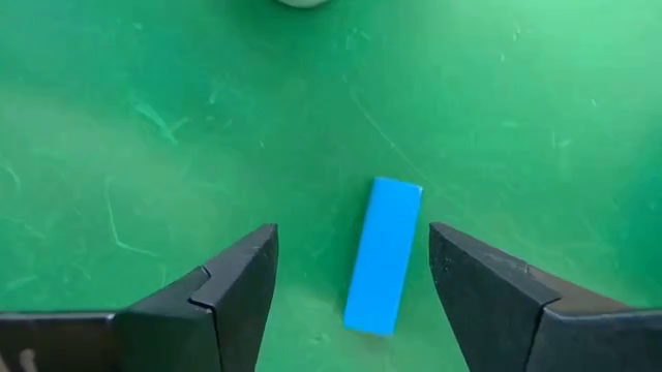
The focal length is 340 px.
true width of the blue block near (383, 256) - 2.5 cm
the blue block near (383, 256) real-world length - 7.5 cm
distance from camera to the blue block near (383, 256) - 16.4 cm
